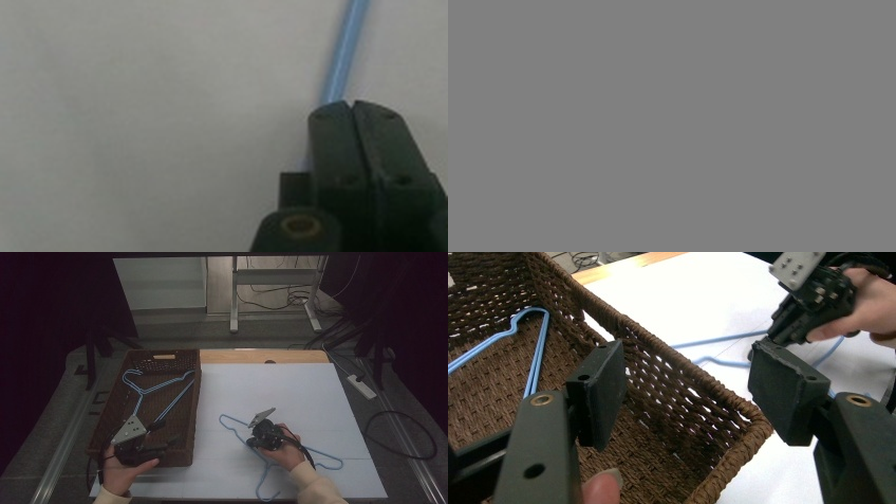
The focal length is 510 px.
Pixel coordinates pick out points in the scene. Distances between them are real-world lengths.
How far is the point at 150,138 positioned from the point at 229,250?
3.2 cm

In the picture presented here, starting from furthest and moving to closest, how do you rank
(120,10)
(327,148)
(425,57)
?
(120,10) > (425,57) > (327,148)

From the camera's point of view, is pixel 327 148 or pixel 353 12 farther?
pixel 353 12

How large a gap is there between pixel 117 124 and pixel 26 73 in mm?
28

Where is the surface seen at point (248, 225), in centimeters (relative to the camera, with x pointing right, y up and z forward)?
(0.6, -2.2, 11.1)

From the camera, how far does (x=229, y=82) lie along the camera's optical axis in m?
0.119

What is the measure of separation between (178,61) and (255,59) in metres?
0.018

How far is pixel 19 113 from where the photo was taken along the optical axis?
0.428 feet

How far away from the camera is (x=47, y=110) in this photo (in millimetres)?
129

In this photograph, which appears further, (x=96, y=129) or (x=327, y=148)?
(x=96, y=129)

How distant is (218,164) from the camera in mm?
116

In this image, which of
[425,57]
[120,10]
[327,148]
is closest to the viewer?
[327,148]

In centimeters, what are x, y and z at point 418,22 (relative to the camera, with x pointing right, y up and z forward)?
(4.5, 2.4, 11.1)

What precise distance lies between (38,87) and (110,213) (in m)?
0.037

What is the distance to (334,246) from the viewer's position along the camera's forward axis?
0.060 meters

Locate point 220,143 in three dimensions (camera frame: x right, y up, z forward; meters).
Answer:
(0.000, -0.004, 0.117)

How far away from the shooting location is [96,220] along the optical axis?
0.393 ft

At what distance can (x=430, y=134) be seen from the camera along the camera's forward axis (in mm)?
105

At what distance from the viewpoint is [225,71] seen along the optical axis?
12.0cm

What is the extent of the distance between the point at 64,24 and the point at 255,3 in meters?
0.048

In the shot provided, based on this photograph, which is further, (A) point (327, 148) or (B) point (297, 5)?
(B) point (297, 5)

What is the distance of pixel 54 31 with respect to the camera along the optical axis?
5.24 inches

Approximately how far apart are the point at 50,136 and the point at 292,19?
0.208 feet
